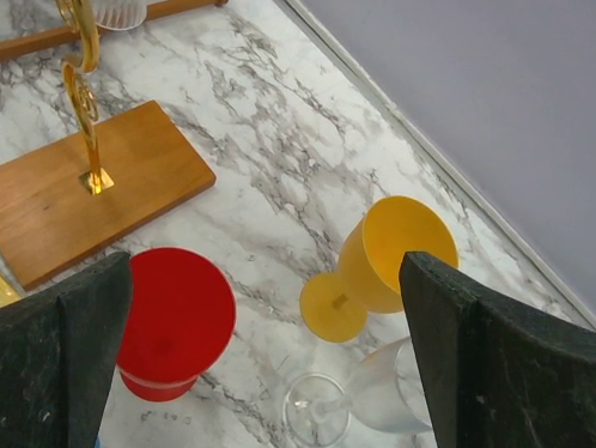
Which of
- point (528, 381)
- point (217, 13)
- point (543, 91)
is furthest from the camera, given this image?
point (217, 13)

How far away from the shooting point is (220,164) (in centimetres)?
53.8

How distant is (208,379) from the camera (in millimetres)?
436

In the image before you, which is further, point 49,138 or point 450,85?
point 450,85

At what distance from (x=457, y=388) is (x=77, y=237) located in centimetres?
40.7

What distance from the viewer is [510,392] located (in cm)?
8.2

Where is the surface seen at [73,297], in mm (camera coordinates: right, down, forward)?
(-51, 17, 106)

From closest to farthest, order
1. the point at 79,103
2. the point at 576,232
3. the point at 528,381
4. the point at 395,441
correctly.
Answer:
the point at 528,381 → the point at 79,103 → the point at 395,441 → the point at 576,232

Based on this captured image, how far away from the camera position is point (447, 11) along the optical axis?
1.814 feet

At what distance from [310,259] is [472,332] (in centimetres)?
42.4

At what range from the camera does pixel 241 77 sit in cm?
60.5

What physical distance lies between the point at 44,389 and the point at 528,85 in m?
0.569

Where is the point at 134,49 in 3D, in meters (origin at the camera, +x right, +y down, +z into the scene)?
(-0.204, -0.217, 0.572)

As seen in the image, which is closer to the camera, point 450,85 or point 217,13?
point 450,85

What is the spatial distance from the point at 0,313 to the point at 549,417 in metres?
0.101

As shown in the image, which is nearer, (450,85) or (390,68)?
(450,85)

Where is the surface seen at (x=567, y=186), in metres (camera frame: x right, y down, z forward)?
(0.319, -0.045, 0.558)

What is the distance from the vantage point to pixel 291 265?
0.510 meters

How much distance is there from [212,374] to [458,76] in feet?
1.485

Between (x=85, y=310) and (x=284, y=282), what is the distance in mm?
391

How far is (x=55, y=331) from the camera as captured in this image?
0.098 m

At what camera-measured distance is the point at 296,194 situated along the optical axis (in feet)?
1.809

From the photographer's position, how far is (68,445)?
10.4 centimetres
